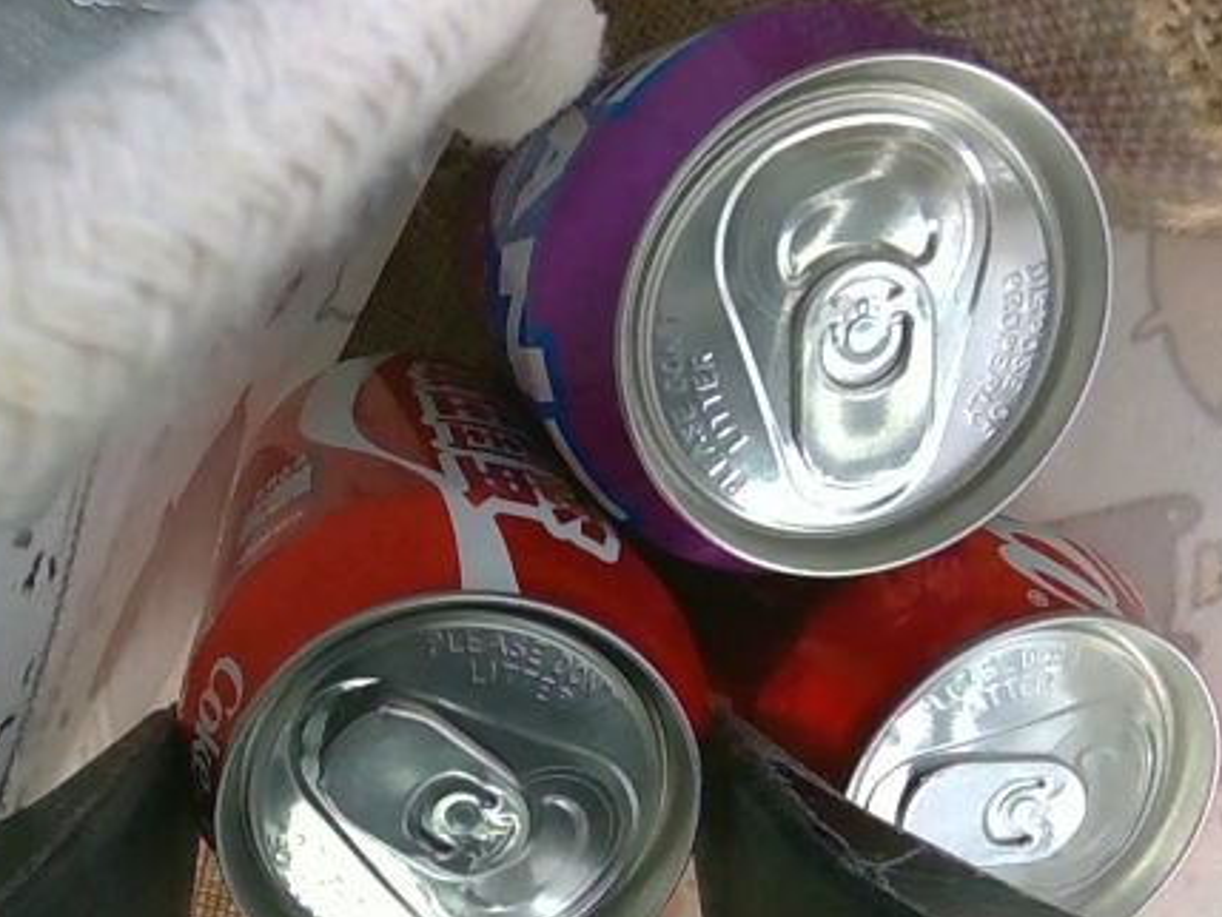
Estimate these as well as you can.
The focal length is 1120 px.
The purple can at pixel (x=799, y=271) width?
A. 4.0 cm
B. 1.7 cm
C. 6.1 cm
D. 2.6 cm
C. 6.1 cm
Depth to the purple can at pixel (x=799, y=271), please.
A. 11.3 cm
B. 6.8 cm
A. 11.3 cm
How far is the red can at pixel (x=445, y=690) from me, looking through this camera?
A. 6.3 cm
B. 1.9 cm
C. 11.5 cm
D. 3.5 cm
C. 11.5 cm
